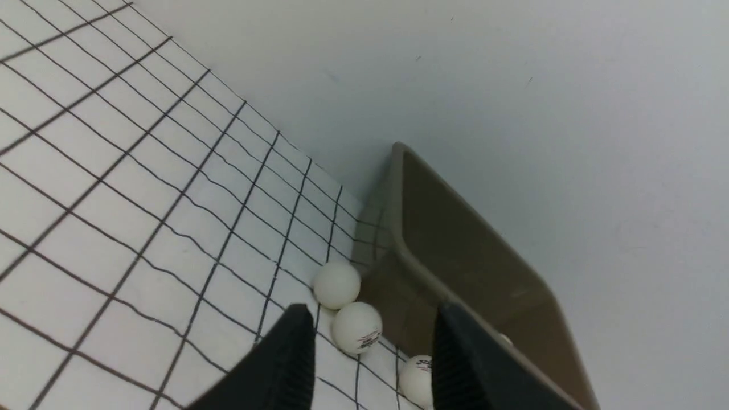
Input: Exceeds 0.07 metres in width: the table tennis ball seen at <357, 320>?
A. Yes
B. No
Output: B
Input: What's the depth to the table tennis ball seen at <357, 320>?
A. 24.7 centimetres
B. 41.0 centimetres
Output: B
